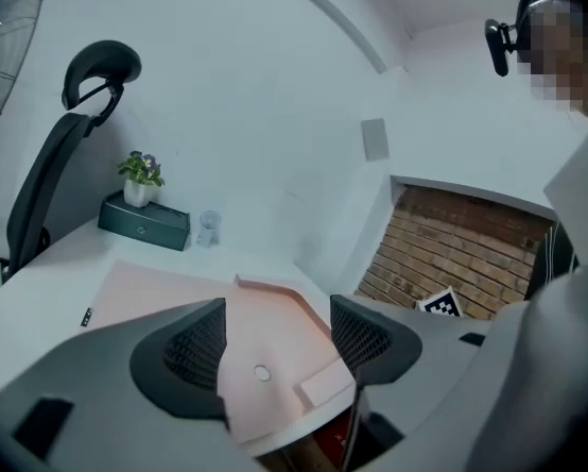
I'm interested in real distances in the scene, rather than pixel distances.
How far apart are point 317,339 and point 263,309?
0.139m

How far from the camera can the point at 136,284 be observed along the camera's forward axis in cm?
20.8

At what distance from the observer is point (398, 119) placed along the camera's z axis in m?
0.704

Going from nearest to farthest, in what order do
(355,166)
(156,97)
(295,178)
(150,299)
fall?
(150,299) < (156,97) < (295,178) < (355,166)

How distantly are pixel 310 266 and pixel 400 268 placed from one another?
0.477 m

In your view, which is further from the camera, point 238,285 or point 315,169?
point 315,169

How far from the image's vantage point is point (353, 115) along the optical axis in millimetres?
700

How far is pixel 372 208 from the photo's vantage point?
77.0cm

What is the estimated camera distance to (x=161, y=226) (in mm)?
334

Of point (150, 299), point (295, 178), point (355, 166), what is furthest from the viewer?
point (355, 166)

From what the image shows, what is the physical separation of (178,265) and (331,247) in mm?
733

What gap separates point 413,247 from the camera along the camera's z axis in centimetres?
73.4

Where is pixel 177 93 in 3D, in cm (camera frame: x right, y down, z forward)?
(-36.5, -45.3, 31.6)

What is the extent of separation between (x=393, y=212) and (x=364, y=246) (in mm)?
280

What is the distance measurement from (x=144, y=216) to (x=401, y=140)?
3.835 feet

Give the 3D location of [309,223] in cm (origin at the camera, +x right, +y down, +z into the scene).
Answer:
(7.6, -5.9, 78.1)

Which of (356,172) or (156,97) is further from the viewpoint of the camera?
(356,172)

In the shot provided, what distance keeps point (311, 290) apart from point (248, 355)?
0.401 m

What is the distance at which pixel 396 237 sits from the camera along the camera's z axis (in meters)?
0.817

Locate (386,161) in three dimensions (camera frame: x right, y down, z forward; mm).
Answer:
(511, -393, 756)

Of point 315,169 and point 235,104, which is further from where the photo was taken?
point 315,169

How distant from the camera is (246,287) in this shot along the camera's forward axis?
1.340ft

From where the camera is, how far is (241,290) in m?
0.385
